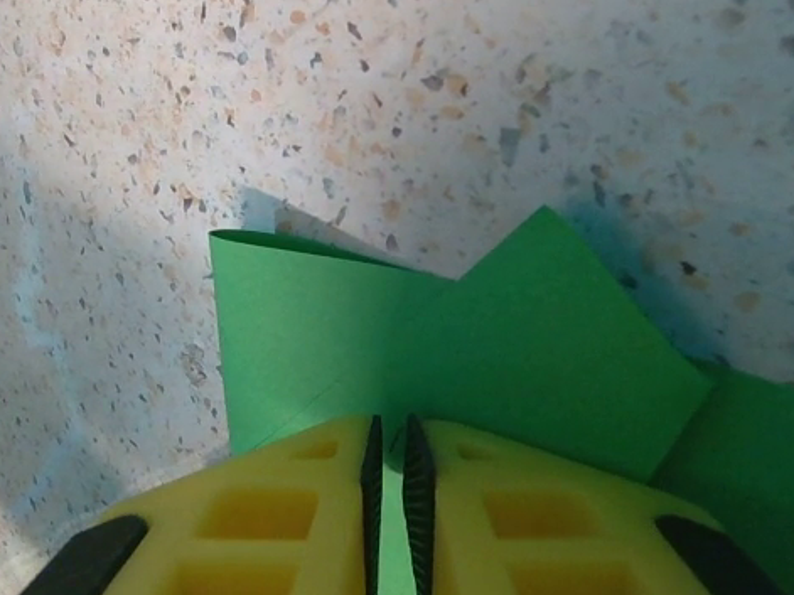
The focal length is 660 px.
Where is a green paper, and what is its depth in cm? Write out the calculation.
Location: (533, 351)
Edges: (450, 287), (614, 471)
Size in the image = sqrt((614 - 450)^2 + (471 - 287)^2) = 246 px
Physical size ≈ 2.8 cm
Depth = focal length * physical size / size in the image = 660 * 2.8 / 246 = 7.5 cm
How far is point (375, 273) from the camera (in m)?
0.090
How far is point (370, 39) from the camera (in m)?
0.084
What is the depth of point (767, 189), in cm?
6.0
